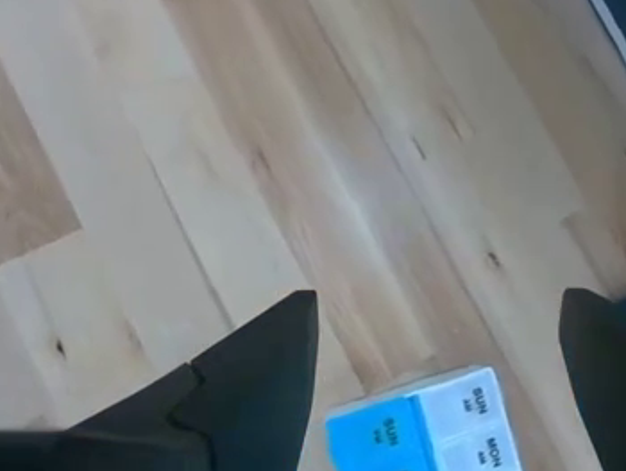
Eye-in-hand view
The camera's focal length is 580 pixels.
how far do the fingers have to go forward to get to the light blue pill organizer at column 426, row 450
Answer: 5.0 inches
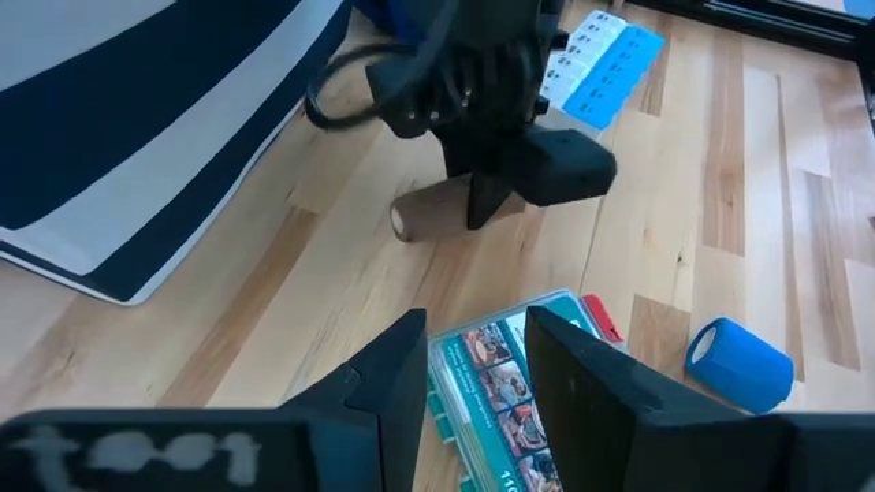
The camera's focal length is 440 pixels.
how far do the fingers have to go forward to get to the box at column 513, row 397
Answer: 4.8 inches
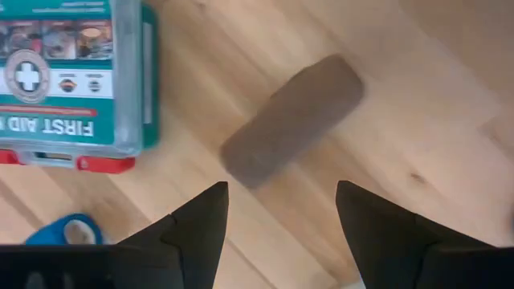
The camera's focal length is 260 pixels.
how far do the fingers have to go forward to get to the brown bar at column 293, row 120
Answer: 3.2 inches
